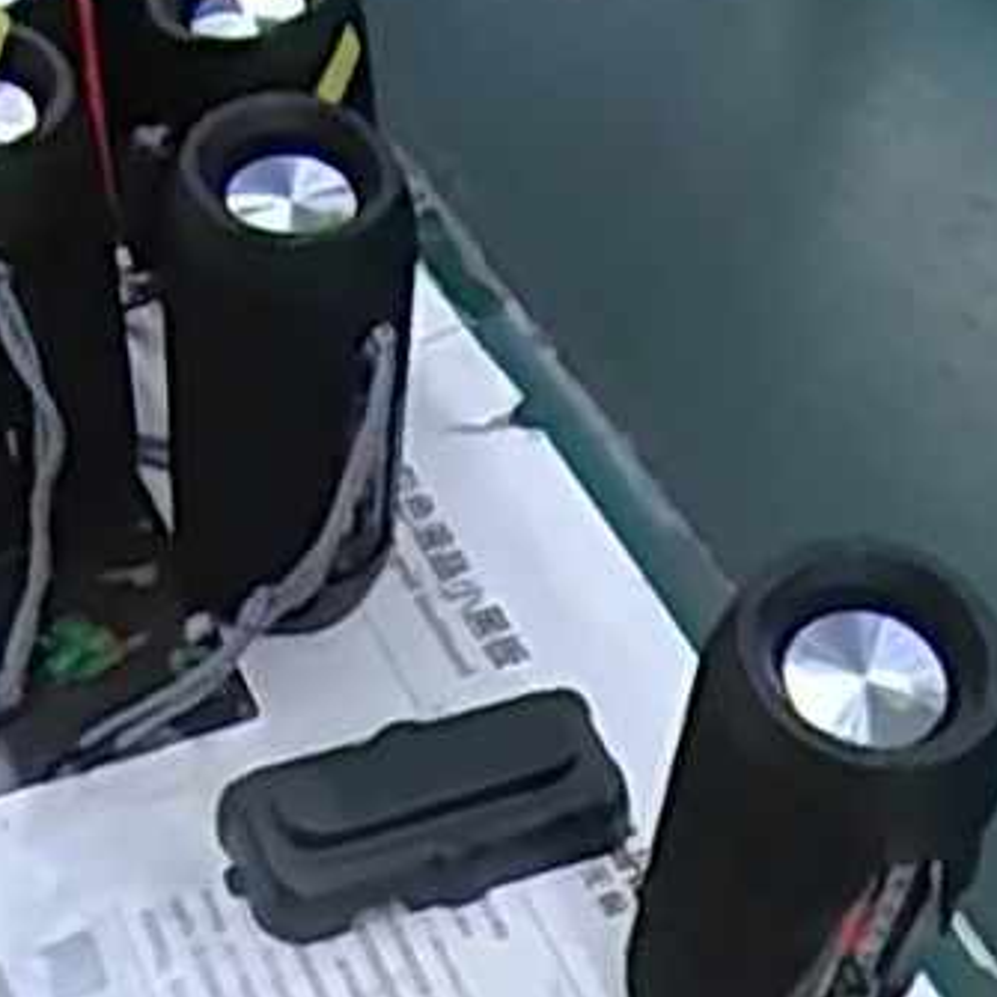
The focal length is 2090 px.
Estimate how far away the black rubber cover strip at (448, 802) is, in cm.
56.5
